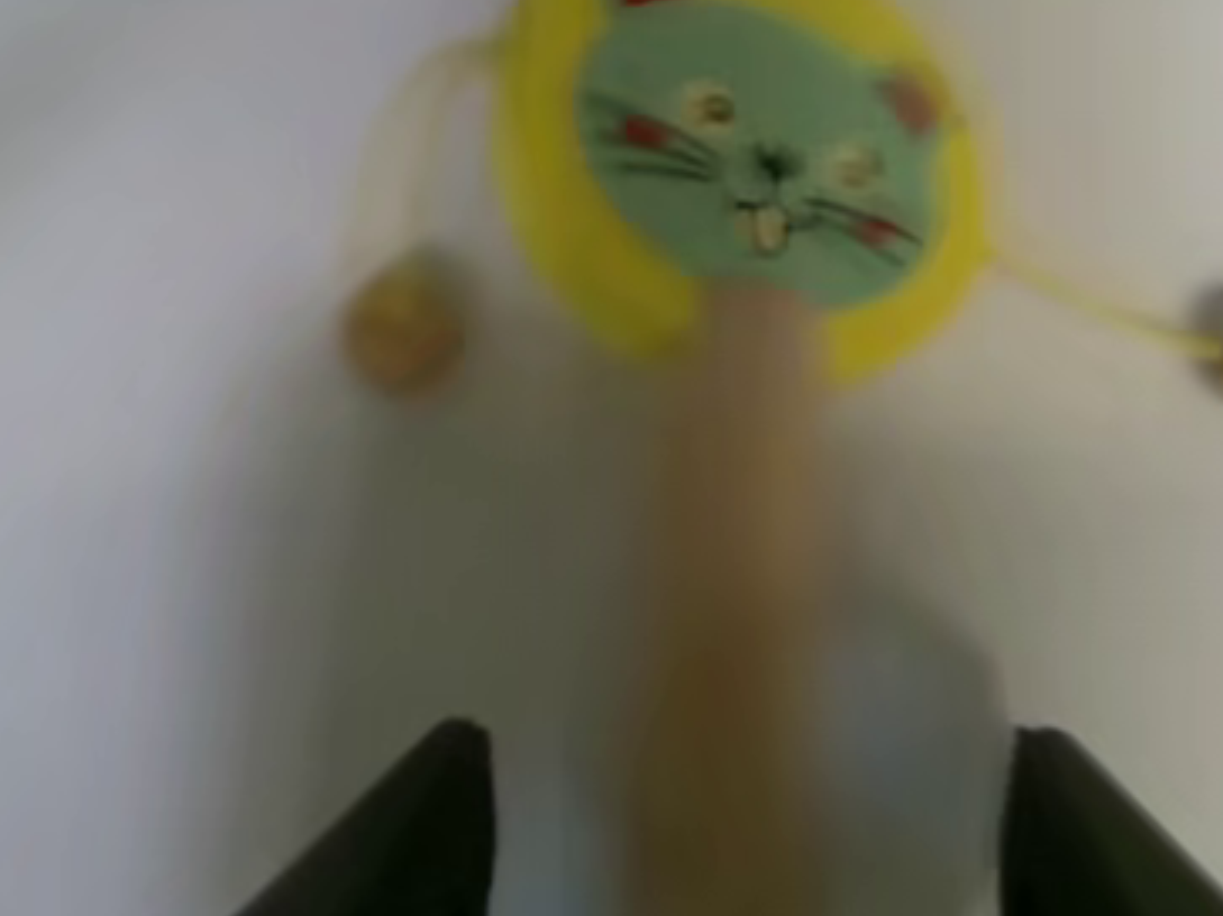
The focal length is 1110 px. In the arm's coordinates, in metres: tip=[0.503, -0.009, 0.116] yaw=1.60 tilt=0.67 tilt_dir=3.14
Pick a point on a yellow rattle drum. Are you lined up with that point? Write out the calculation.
Yellow rattle drum: at (749, 129)
Going straight down, the gripper lands at: (673, 725)
Offset right in the image: about 0.006 m
Offset up in the image: about 0.061 m
Image right, in the arm's axes = (cos(yaw), sin(yaw)) = (cos(1.60), sin(1.60)) = (-0.029, 1.000)
Image up, in the arm's axes = (-sin(yaw), cos(yaw)) = (-1.000, -0.029)
Move = offset right * image right + offset up * image up = 0.006 * (-0.029, 1.000) + 0.061 * (-1.000, -0.029) = (-0.061, 0.004) m
Goal = tip + move = (0.503, -0.009) + (-0.061, 0.004) = (0.442, -0.005) m
Distance to move = sqrt((-0.061)^2 + 0.004^2) = 0.061 m
Lined up (within 0.02 m)? 0.061 >= 0.02, so no
